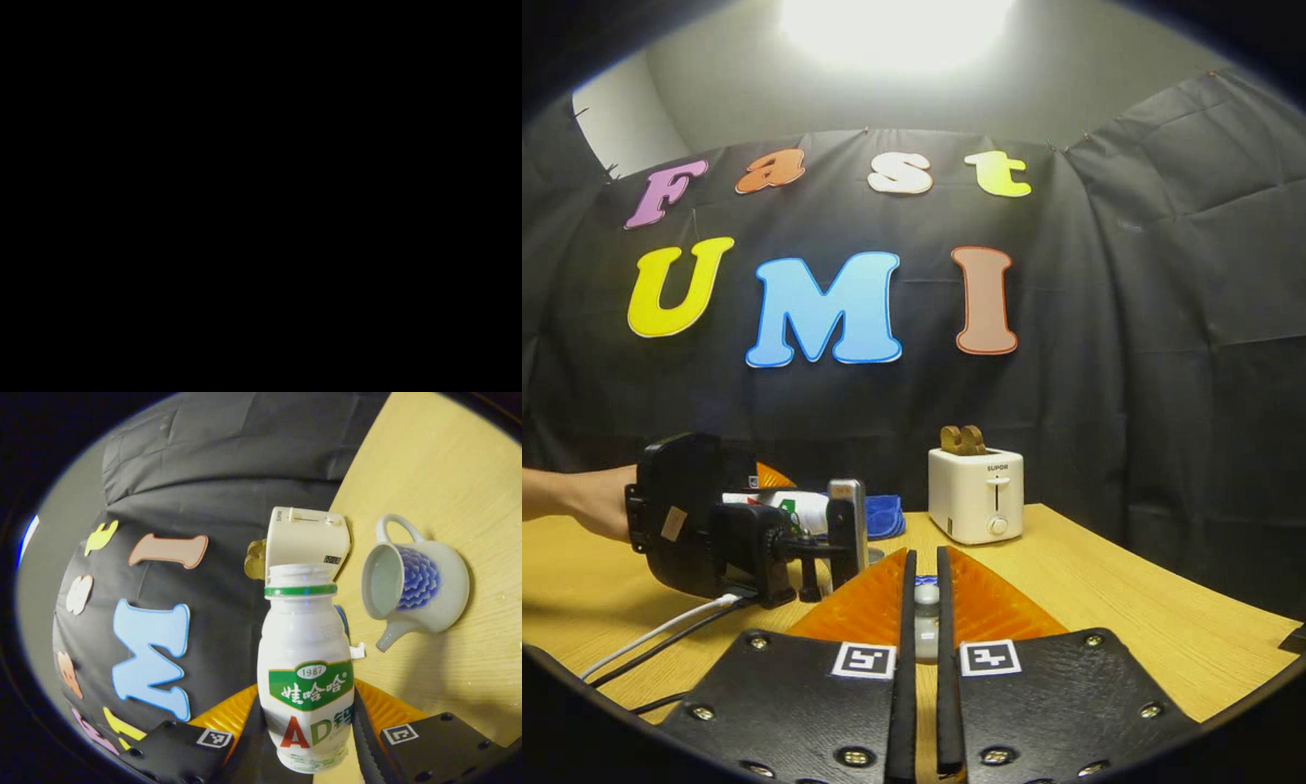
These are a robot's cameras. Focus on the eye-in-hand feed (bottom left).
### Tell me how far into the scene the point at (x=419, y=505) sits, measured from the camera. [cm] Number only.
13.5

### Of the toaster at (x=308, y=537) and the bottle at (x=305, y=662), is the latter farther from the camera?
No.

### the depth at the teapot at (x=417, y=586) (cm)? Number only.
8.4

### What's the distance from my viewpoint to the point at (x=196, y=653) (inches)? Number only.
18.6

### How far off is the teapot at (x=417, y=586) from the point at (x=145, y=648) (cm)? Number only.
62.1

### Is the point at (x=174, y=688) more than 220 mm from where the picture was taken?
Yes.

